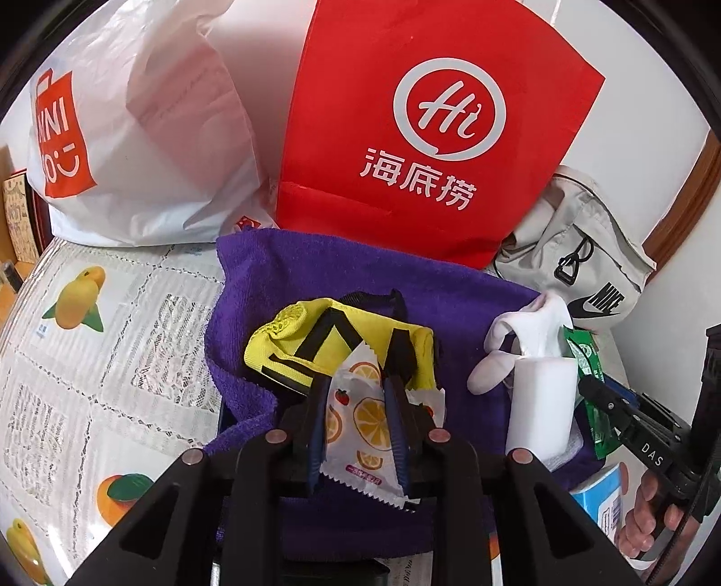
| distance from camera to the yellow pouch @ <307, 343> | 15.2 centimeters |
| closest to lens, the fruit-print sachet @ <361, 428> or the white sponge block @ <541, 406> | The fruit-print sachet |
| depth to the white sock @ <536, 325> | 18.1 centimeters |
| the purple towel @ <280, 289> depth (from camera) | 19.0 centimeters |
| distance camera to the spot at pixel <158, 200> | 14.8 centimeters |
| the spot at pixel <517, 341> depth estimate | 19.2 centimeters |
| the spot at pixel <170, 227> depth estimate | 17.0 centimeters |
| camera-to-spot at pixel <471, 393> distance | 20.3 centimeters |
